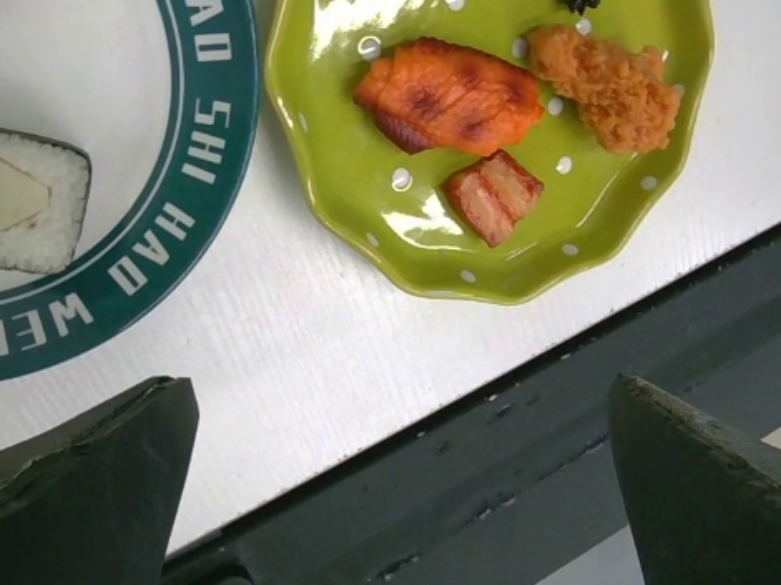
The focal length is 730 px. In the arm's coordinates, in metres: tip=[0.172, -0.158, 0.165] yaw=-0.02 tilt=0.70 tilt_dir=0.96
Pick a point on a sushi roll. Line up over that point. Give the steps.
Sushi roll: at (10, 176)
Going straight down, the gripper lands at: (238, 245)
Offset right in the image ≈ -0.072 m
Offset up in the image ≈ 0.034 m
Image right, in the arm's axes = (cos(yaw), sin(yaw)) = (cos(-0.02), sin(-0.02)) = (1.000, -0.020)
Image up, in the arm's axes = (-sin(yaw), cos(yaw)) = (0.020, 1.000)
Move = offset right × image right + offset up × image up = -0.072 × (1.000, -0.020) + 0.034 × (0.020, 1.000) = (-0.071, 0.035) m
Goal = tip + move = (0.172, -0.158) + (-0.071, 0.035) = (0.101, -0.123) m
Distance to move = √((-0.071)² + 0.035²) = 0.079 m
Lined up to begin with (within 0.02 m)? 0.079 ≥ 0.02, so no
